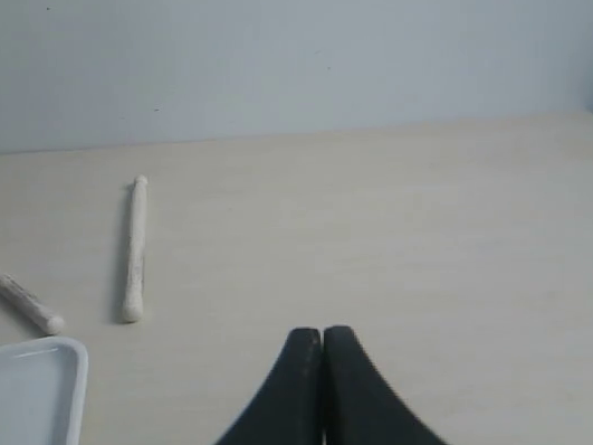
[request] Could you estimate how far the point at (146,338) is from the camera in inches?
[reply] 15.5
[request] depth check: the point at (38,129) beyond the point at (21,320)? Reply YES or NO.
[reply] YES.
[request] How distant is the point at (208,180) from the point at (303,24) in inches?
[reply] 8.2
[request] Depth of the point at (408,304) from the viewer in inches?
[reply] 16.1
